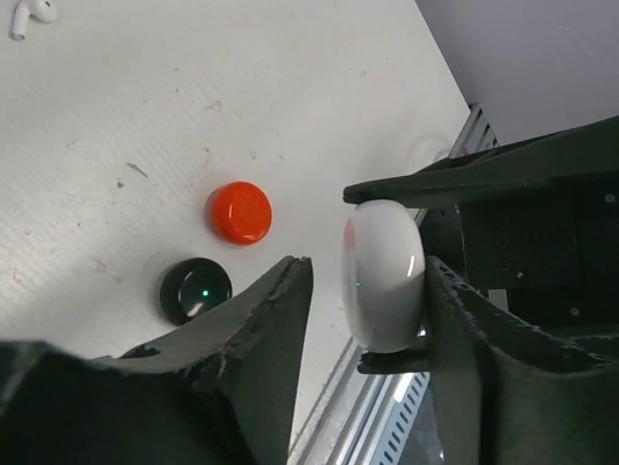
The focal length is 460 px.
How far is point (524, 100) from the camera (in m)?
0.715
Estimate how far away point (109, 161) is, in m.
0.291
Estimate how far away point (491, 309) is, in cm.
9.7
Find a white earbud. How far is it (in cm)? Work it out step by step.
Pixel: (43, 9)
Edges: (12, 24), (50, 1)
Apparent size = sqrt((50 - 12)^2 + (24 - 1)^2) = 44 px
True size ≈ 2.6 cm
Distance from the camera = focal length * true size / apparent size = 460 * 2.6 / 44 = 27.2 cm
